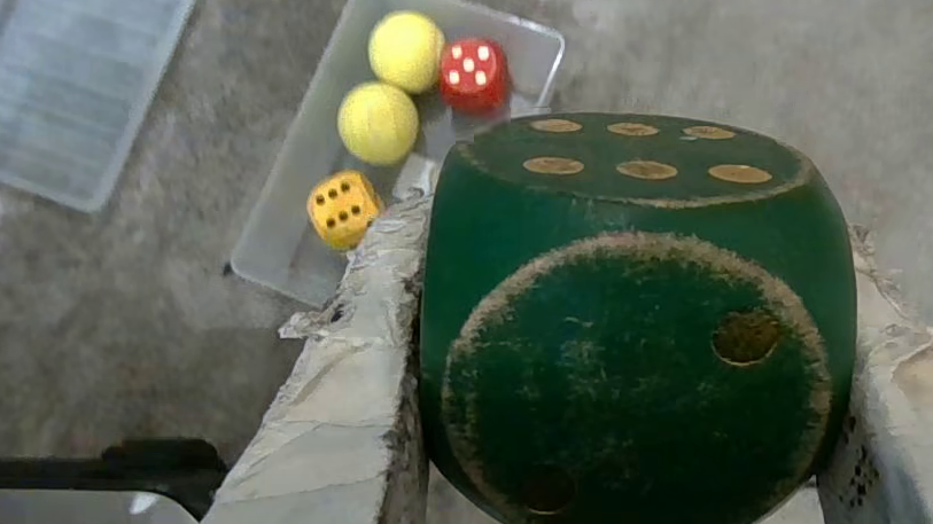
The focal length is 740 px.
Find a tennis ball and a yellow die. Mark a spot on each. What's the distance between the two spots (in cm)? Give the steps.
Tennis ball: at (406, 41), depth: about 60.5 cm
Yellow die: at (346, 204), depth: about 59.4 cm
Offset in the image plane: about 14.2 cm
Depth offset = 60.5 - 59.4 = 1.1 cm
Straight-line distance = sqrt(offset in the image plane^2 + depth offset^2) = sqrt(14.2^2 + 1.1^2) = 14.2 cm
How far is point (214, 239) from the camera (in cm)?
65.4
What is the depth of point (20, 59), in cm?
69.1
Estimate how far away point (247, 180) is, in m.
0.66
